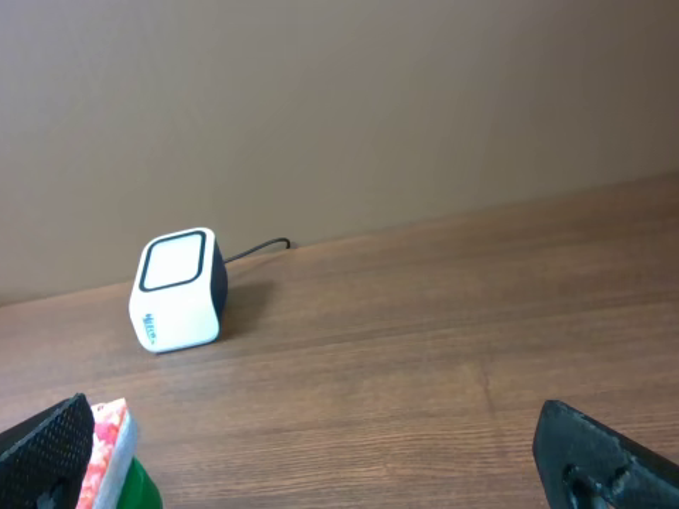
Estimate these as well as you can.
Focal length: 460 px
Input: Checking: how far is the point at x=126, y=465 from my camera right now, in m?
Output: 0.220 metres
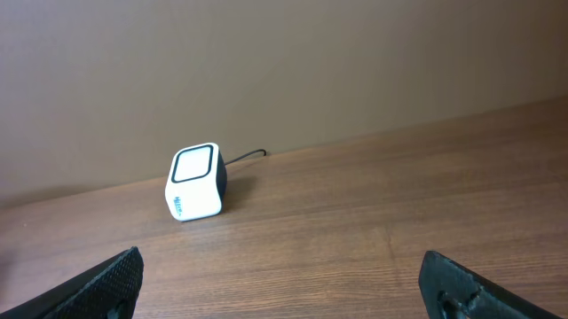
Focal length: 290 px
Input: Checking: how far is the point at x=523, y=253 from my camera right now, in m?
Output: 0.280 metres
